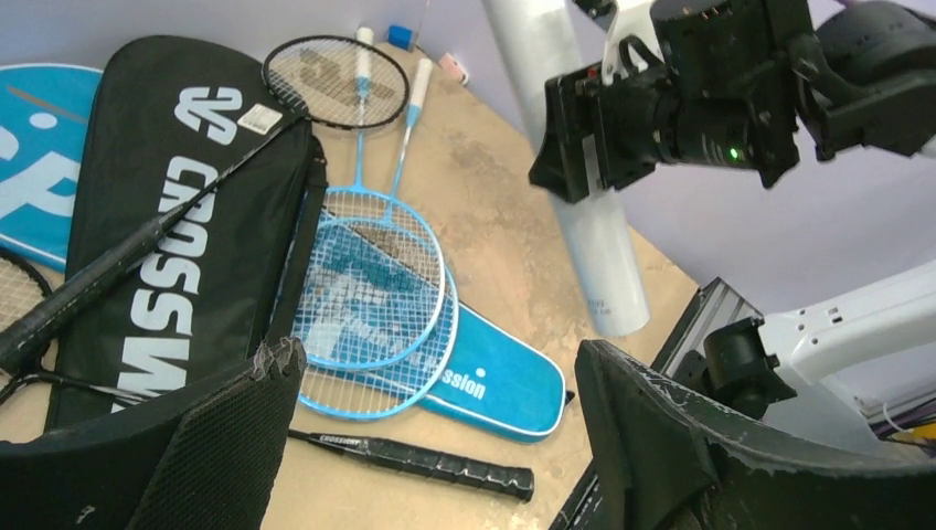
- left or right: which way does the white tube seen at [618, 300] go to reach the black racket shaft seen at [394, 455]?
- left
- If someone slid the black racket shaft seen at [394, 455] over to the white tube seen at [618, 300], would it travel up or down in the frame?
- up
- Would the gripper's fingertips stop short of the white tube seen at [618, 300] on a forward move of 4 inches? Answer yes or no.
- yes
